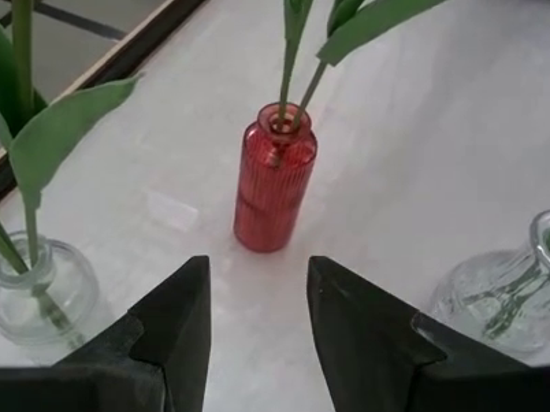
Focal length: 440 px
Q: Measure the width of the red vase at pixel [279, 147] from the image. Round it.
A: 5 centimeters
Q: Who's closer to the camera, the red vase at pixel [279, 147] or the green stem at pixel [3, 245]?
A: the green stem
